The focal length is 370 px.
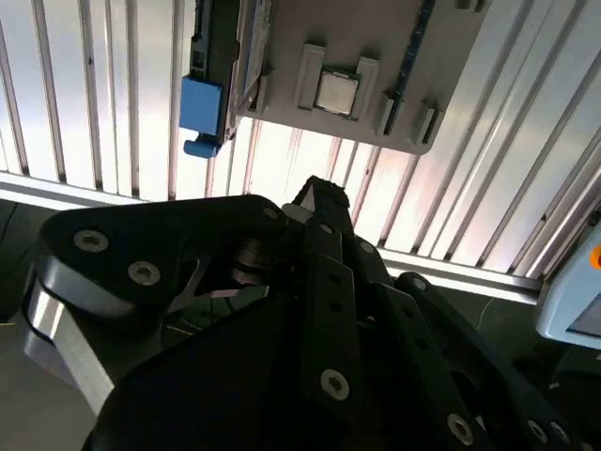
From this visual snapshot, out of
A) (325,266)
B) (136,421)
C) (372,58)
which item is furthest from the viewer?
(372,58)

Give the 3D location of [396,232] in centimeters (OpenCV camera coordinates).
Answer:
(11.0, 1.0, 41.8)

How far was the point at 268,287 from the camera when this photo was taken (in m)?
0.11

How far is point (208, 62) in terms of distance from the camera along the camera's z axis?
187 mm

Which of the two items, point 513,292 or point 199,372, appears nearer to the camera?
point 199,372

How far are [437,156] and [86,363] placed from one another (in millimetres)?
362

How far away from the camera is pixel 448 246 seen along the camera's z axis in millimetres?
423

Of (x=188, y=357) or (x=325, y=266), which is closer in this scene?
(x=188, y=357)

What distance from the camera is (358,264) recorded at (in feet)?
0.38

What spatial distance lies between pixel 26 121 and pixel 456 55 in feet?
1.36

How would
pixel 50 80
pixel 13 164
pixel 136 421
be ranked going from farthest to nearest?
pixel 13 164 > pixel 50 80 > pixel 136 421

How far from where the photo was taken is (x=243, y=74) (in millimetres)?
217

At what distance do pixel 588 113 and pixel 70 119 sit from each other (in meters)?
0.49

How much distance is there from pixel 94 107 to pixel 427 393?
1.306ft

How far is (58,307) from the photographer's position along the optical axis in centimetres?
7.0

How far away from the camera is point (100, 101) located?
1.173 feet

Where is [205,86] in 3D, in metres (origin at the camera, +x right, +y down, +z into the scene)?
(-0.048, -0.070, 0.189)

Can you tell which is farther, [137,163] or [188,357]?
[137,163]

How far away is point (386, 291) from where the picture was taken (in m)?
0.10

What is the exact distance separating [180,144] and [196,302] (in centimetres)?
31.0

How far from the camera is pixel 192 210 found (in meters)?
0.10

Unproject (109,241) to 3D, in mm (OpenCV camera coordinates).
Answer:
(-39, 4, 76)

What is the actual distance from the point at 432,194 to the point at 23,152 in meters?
0.44
